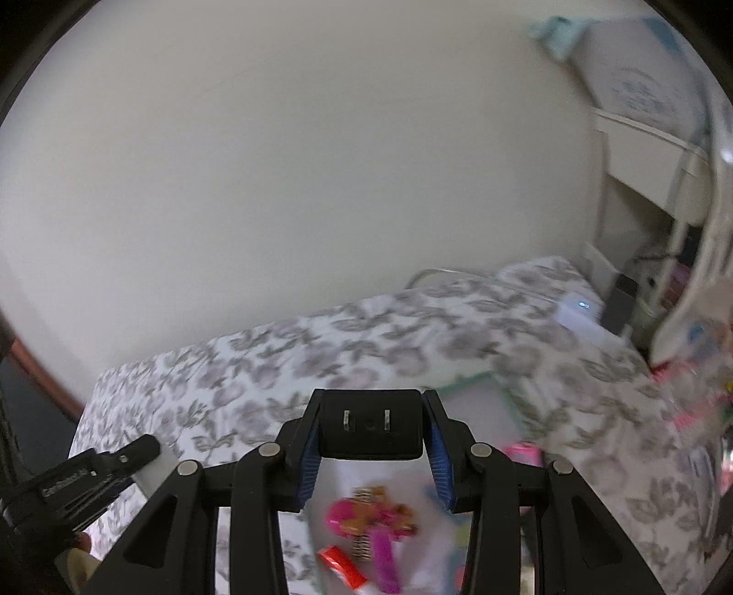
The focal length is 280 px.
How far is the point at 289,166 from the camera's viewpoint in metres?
0.351

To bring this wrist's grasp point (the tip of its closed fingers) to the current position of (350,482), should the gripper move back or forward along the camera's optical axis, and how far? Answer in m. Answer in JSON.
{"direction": "forward", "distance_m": 0.142}

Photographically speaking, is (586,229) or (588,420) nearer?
(588,420)

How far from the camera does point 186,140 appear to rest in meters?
0.297

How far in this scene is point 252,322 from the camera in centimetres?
52.8

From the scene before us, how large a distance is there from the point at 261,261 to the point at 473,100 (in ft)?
1.399

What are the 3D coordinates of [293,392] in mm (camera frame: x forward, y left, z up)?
(379, 110, -98)

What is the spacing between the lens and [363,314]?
1.486 ft

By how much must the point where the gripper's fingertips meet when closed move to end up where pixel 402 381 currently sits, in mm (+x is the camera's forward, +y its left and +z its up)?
(221, -38, -37)

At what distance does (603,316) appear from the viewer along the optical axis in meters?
0.272

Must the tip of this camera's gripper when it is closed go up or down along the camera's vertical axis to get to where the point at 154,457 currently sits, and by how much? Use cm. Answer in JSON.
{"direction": "down", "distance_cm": 6.0}

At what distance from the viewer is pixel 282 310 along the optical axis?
0.515 meters

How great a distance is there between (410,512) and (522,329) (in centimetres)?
27.7

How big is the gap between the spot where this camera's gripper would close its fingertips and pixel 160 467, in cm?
16.9

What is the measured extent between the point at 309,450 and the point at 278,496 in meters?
0.021

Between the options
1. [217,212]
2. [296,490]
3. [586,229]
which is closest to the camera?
[296,490]

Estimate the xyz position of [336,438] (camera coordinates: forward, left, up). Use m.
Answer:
(0.097, 0.013, -0.042)

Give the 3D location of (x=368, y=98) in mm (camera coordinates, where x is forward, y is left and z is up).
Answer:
(295, 5, 305)

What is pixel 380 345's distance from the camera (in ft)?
1.311

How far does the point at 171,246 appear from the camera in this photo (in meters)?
0.408

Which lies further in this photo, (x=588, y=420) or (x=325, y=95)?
(x=325, y=95)

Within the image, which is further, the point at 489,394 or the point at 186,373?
the point at 186,373

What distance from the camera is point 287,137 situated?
0.324 metres

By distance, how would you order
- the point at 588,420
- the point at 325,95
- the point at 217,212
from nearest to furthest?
the point at 588,420 < the point at 325,95 < the point at 217,212

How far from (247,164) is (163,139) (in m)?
0.170

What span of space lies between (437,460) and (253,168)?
427mm

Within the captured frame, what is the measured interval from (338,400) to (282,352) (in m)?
0.365
